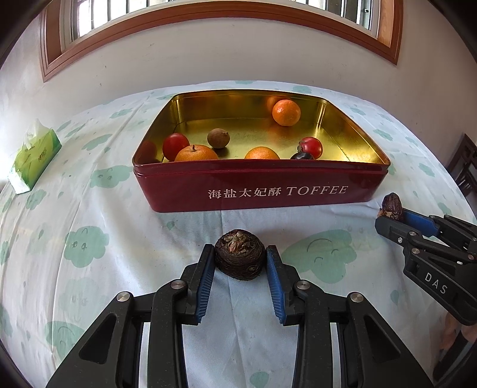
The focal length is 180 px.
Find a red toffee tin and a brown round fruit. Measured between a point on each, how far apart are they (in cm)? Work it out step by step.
Red toffee tin: pixel (259, 191), depth ≈ 14.0 cm
Brown round fruit: pixel (218, 138), depth ≈ 19.6 cm
Difference across the image ≈ 7.4 cm
Depth difference = 19.6 − 14.0 = 5.6 cm
Straight-line distance = √(difference across the image² + depth difference²) = √(7.4² + 5.6²) = 9.3 cm
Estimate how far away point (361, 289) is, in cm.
10.7
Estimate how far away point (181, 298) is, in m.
0.07
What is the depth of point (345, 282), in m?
0.11
